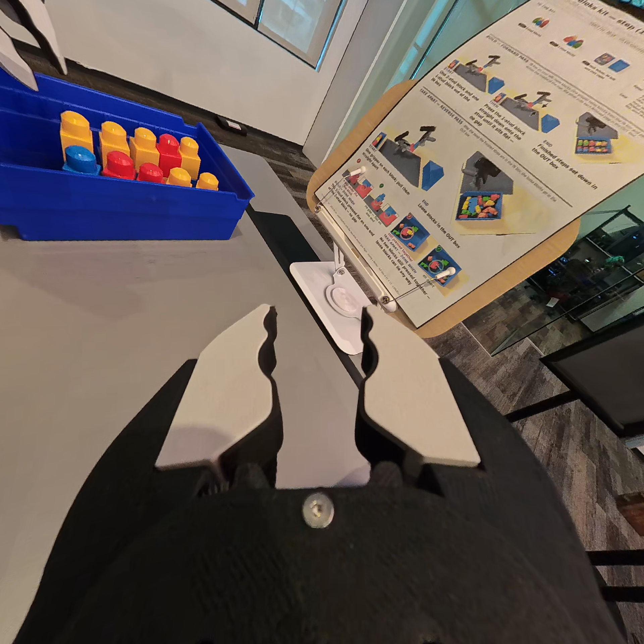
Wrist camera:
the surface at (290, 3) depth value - 230.1 cm
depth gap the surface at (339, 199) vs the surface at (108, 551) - 38.4 cm
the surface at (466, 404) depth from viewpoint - 7.6 cm
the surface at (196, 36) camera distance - 210.9 cm
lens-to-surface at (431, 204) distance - 36.4 cm
